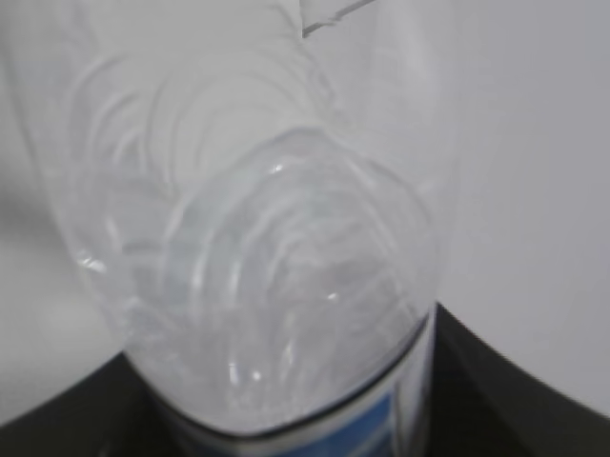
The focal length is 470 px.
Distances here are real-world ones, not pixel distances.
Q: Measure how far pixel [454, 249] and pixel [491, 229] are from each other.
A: 0.030m
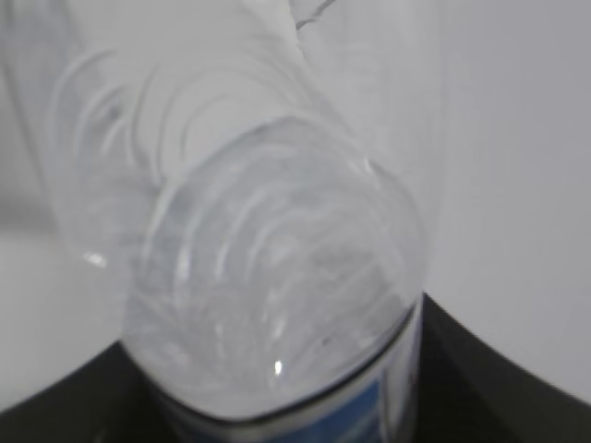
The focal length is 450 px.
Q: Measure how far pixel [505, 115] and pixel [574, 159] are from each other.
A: 0.055m
